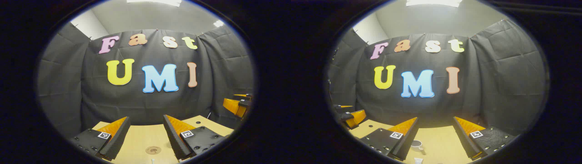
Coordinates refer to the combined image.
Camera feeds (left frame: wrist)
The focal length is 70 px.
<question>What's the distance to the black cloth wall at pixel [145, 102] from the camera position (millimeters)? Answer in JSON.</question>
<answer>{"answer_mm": 661}</answer>
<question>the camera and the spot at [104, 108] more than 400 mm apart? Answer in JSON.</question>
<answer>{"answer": true}</answer>
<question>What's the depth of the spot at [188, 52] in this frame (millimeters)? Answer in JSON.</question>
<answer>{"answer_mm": 700}</answer>
